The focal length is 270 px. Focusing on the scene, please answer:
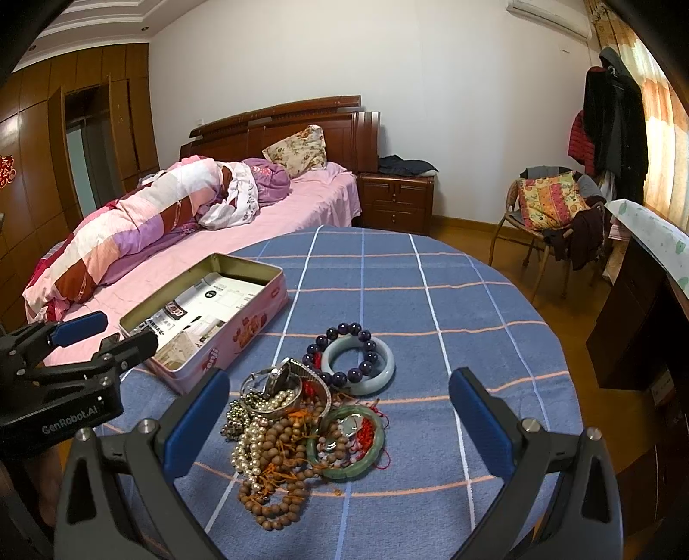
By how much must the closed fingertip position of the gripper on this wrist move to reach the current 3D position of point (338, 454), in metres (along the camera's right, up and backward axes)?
(0.001, -0.079, -0.037)

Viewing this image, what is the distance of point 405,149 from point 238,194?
1379 millimetres

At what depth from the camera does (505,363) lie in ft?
0.76

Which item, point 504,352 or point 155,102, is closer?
point 504,352

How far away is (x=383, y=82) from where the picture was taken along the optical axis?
1499 millimetres

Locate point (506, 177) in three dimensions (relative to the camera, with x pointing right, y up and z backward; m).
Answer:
(1.353, 0.929, -1.625)

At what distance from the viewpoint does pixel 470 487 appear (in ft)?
0.46

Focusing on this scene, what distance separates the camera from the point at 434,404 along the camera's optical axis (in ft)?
0.70

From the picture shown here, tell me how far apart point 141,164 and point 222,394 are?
134.71 inches

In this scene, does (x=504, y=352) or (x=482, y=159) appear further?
(x=482, y=159)

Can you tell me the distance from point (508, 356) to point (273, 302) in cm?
28.5

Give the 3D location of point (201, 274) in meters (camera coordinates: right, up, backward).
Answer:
(-0.212, 0.032, -0.378)

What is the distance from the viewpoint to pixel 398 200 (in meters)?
1.67

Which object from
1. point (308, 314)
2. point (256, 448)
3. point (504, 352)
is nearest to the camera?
point (256, 448)

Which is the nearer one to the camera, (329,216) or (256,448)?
(256,448)

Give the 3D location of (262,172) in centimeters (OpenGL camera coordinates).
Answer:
(-38.6, 64.0, -124.4)

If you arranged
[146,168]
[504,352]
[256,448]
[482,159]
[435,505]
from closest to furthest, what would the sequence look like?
1. [435,505]
2. [256,448]
3. [504,352]
4. [482,159]
5. [146,168]

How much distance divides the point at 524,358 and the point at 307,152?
5.902 ft

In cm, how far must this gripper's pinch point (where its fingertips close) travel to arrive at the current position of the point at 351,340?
14.8

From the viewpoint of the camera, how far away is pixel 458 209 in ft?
6.31

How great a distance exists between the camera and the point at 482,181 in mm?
1722

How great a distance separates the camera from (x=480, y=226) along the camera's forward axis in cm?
191.9

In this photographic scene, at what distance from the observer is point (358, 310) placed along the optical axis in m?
0.33

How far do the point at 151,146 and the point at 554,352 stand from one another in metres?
3.71

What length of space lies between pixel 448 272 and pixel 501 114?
1959 mm

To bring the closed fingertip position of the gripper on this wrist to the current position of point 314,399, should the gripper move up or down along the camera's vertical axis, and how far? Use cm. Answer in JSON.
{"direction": "down", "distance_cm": 5.3}

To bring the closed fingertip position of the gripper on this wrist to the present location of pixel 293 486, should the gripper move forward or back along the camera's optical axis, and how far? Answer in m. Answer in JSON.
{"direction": "forward", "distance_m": 0.023}
